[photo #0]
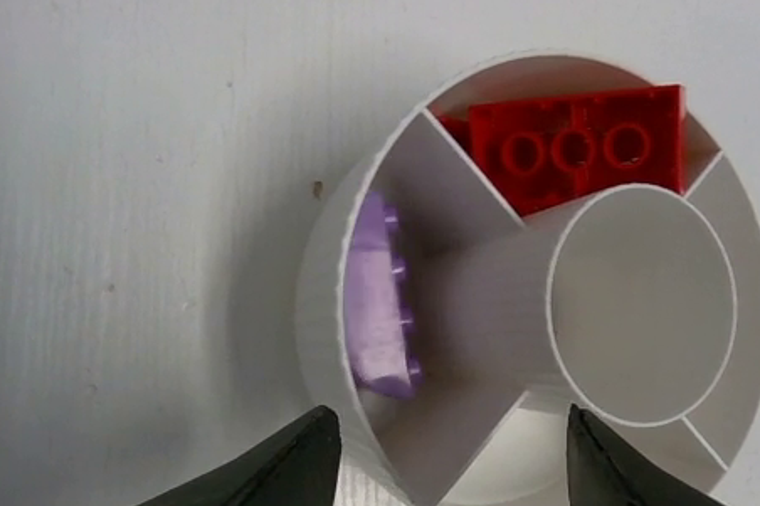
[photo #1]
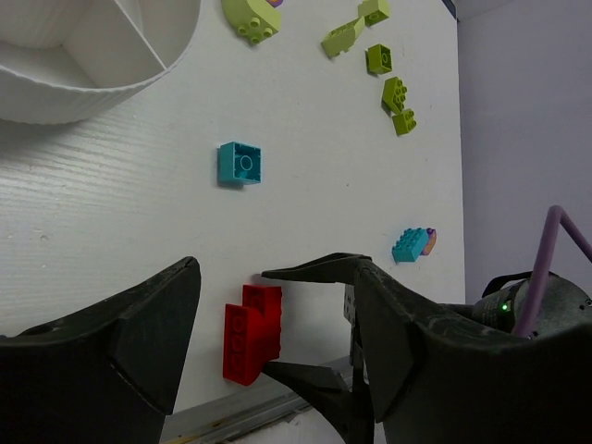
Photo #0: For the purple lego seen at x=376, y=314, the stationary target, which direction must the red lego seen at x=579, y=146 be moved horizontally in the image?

Left

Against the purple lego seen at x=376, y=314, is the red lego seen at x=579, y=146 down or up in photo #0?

Up

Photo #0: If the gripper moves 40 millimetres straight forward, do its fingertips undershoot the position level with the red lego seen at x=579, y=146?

Yes

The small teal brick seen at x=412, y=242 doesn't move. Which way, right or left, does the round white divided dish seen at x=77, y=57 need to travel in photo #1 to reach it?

Right

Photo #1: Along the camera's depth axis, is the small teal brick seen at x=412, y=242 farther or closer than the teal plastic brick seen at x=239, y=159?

Farther

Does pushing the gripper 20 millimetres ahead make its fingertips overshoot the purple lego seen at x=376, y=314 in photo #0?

No

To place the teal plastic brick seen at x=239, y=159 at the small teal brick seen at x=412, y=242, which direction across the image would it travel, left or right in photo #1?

Right

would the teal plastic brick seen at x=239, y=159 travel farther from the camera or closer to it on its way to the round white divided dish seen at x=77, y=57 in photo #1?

Closer

